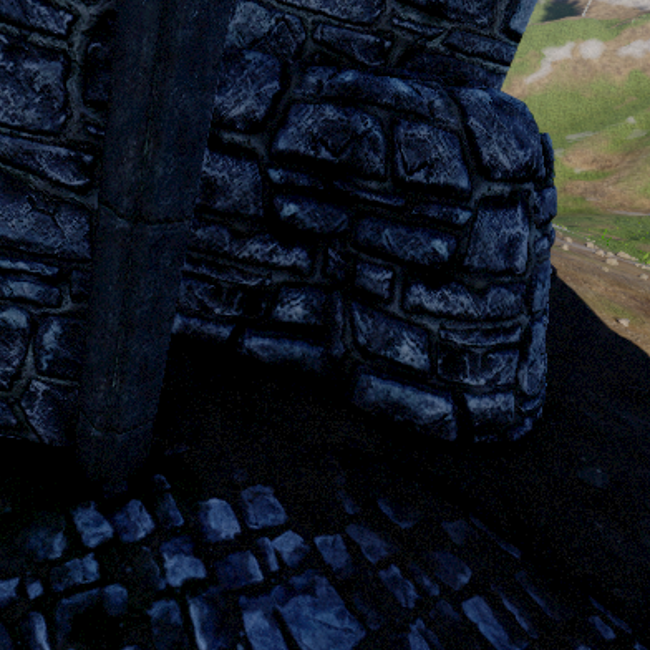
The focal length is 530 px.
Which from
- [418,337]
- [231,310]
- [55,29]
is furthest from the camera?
[231,310]

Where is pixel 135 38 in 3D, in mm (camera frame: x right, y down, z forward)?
(-807, -1215, 2085)

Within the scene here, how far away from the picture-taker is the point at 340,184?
14.6 feet

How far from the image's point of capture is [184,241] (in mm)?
2675

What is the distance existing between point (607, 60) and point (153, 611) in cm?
8235

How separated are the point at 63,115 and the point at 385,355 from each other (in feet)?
10.4

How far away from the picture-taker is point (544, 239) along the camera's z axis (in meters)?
4.83

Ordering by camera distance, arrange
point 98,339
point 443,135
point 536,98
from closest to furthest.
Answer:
point 98,339 < point 443,135 < point 536,98

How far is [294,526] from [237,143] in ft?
9.94

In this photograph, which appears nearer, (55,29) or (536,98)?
(55,29)

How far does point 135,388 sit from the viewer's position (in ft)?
9.75

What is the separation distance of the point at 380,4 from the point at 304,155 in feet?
4.65

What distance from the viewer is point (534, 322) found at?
16.3ft

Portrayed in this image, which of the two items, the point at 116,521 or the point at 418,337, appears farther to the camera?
the point at 418,337

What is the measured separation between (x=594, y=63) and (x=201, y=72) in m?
80.4

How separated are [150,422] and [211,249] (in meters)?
1.92

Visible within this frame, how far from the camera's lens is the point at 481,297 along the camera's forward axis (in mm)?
4574

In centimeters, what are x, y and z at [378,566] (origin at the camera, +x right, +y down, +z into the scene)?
(31, 151, 355)

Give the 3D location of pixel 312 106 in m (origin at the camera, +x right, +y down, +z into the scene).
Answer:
(-0.12, -1.84, 4.35)

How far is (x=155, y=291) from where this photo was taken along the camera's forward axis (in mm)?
2694

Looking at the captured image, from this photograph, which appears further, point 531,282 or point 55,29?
point 531,282

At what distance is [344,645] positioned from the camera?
304cm

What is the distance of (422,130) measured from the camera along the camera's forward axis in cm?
423
